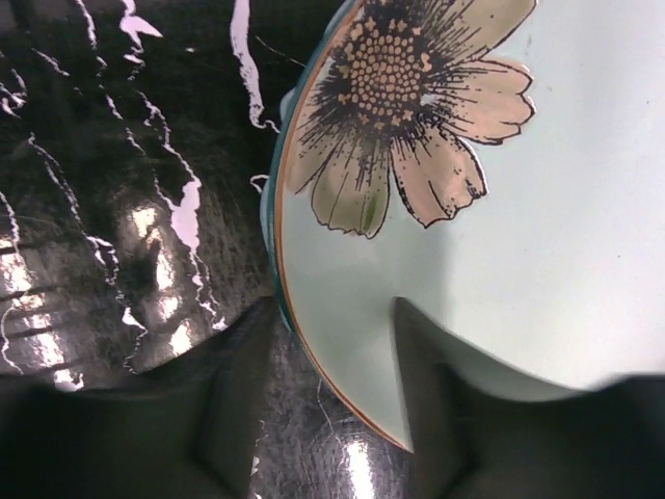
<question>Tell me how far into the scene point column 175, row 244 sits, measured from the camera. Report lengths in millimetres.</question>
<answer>168 millimetres or so.</answer>
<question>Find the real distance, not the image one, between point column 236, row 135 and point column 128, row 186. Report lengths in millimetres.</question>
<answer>roughly 48 millimetres</answer>
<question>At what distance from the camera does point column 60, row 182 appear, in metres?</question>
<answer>Close to 0.157 metres.</answer>
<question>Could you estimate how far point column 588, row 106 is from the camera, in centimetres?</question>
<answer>It's 15.4 centimetres away.</answer>
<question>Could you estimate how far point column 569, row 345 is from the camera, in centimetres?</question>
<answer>18.0 centimetres from the camera.</answer>
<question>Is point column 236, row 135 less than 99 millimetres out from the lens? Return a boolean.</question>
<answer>False</answer>
